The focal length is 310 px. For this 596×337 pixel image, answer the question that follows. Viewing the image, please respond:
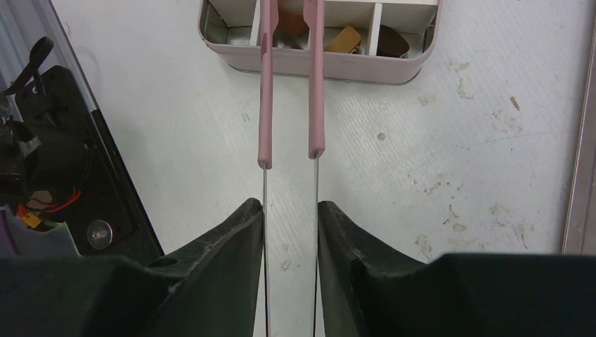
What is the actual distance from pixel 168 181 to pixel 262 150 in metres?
0.204

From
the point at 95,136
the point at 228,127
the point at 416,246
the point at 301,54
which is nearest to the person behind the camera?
the point at 301,54

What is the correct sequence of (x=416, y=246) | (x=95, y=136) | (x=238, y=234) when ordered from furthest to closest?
(x=95, y=136), (x=416, y=246), (x=238, y=234)

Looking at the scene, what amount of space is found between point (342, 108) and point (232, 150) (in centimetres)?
11.0

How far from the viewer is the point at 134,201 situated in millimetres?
310

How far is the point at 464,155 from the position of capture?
0.254 meters

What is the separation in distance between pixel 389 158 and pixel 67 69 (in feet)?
1.146

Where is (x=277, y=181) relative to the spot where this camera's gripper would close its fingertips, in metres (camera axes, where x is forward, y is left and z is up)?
(0.134, 0.013, 0.006)

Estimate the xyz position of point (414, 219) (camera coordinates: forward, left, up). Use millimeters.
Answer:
(260, -101, -44)

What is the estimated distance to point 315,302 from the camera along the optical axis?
27.3cm

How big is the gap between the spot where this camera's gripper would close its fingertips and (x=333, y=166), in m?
0.132

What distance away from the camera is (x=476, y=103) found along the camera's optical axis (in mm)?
253

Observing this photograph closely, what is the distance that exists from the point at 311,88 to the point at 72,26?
0.339 meters

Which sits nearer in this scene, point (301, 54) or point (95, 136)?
point (301, 54)

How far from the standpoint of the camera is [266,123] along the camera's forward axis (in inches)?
5.43

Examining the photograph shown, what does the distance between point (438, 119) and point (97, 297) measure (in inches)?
10.79

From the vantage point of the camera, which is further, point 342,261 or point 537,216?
point 537,216

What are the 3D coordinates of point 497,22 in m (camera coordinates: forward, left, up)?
(0.252, -0.169, 0.122)

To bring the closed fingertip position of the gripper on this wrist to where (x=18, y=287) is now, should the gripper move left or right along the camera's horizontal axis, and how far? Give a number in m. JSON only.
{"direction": "left", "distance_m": 0.026}

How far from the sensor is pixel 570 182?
0.239 meters

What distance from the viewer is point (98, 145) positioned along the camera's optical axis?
31.3 centimetres

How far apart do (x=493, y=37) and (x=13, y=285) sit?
319 mm

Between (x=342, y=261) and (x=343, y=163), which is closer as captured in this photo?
(x=342, y=261)

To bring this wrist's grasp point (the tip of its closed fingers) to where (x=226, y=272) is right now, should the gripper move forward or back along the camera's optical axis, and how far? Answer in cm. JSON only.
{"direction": "back", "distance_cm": 8.3}

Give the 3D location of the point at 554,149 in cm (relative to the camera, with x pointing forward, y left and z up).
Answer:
(24.1, -20.8, 1.5)

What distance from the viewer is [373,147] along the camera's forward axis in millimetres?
268

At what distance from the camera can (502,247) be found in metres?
0.246
